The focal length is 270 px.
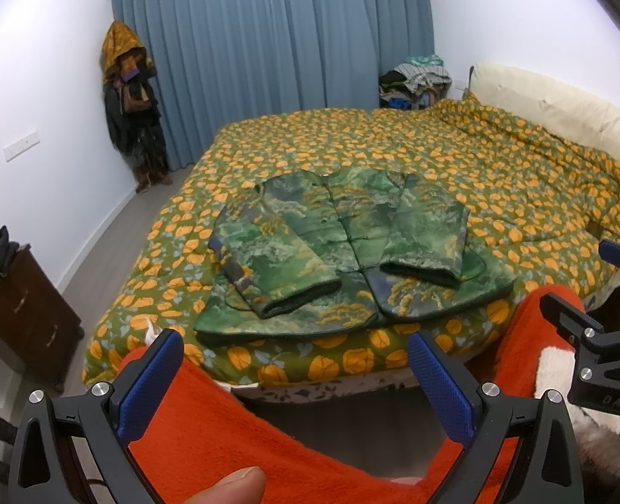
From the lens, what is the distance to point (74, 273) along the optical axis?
53.05 inches

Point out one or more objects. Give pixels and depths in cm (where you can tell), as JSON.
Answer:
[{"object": "bed", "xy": [513, 194], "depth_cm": 71.7}, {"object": "green patterned jacket", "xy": [340, 246], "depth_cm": 51.7}, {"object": "orange fleece garment", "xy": [254, 445], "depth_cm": 22.6}, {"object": "dark wooden dresser", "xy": [25, 311]}]

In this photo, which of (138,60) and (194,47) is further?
(194,47)

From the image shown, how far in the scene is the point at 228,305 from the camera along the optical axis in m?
0.411

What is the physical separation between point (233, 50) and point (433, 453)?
2.996 m

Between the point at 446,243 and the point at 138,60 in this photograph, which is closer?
the point at 446,243

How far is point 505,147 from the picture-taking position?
3.340 feet

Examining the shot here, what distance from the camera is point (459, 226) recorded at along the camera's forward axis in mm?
493

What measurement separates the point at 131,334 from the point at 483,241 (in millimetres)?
745

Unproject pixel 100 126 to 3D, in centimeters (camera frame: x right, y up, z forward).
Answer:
(-180.2, 112.1, 160.3)

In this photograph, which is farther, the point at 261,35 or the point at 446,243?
the point at 261,35

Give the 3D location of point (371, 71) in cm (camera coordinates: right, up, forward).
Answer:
(61.9, 173.1, 210.1)

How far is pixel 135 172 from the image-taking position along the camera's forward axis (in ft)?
7.340

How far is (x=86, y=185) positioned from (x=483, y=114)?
9.209 feet

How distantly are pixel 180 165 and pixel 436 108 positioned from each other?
8.349 ft

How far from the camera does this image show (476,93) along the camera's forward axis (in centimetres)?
144.4

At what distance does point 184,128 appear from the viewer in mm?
2355

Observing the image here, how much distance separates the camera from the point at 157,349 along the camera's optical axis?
0.090 meters
